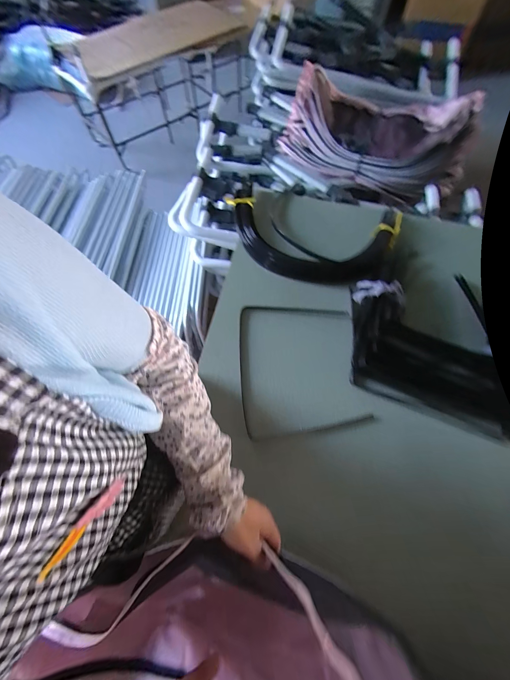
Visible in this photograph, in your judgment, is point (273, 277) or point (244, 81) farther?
point (244, 81)

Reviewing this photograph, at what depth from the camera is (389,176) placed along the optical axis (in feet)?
3.111

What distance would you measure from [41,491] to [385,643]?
50.5cm

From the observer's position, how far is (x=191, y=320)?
102.9 centimetres

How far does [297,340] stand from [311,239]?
1.277 ft

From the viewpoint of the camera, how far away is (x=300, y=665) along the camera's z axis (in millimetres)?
400

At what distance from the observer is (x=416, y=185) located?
96.5 cm

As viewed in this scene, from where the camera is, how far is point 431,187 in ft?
3.058

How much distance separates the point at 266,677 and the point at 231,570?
13.8cm

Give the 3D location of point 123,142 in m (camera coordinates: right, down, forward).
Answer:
(-0.960, -1.436, 1.935)

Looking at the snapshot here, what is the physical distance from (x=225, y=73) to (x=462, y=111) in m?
1.952

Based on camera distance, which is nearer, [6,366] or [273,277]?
[6,366]

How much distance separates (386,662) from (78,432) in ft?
1.659

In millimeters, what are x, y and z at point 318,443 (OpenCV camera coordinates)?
(132, 214, 548)

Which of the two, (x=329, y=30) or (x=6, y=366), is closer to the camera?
(x=6, y=366)

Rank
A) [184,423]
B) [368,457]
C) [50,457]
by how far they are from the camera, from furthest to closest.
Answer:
[368,457] > [184,423] > [50,457]

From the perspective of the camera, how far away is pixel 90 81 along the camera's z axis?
1691 mm

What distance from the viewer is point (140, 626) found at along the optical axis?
421 millimetres

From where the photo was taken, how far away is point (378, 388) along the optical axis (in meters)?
0.582

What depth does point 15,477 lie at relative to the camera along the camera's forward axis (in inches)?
5.50

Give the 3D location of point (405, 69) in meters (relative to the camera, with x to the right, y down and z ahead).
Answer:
(0.639, -1.147, 1.129)

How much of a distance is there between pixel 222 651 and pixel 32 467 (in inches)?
18.62

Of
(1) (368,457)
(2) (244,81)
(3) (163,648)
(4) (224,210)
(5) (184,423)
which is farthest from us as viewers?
(2) (244,81)
